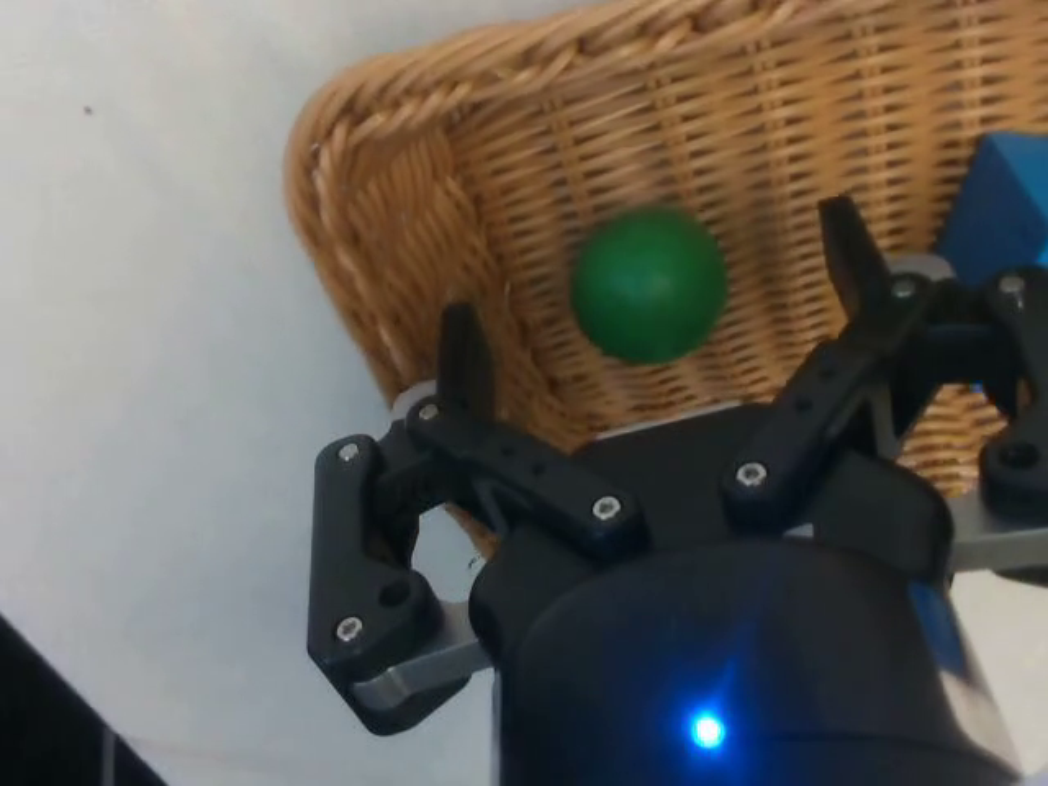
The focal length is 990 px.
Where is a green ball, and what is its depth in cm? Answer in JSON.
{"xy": [650, 282], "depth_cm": 25.8}
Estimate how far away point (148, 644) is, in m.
0.469
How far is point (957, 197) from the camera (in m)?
0.281
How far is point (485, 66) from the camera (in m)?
0.208
